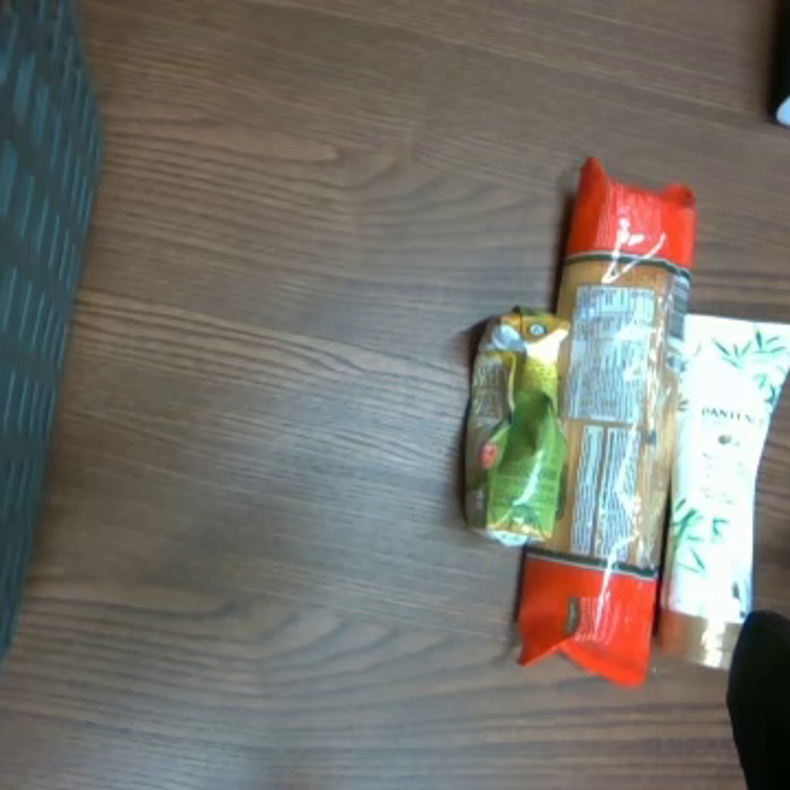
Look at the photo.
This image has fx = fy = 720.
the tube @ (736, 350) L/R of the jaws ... right
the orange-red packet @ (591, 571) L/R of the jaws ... right
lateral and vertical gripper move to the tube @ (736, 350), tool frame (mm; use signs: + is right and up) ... [242, -96]
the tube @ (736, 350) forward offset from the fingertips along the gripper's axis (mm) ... 340
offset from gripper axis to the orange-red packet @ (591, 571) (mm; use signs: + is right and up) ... [137, -193]
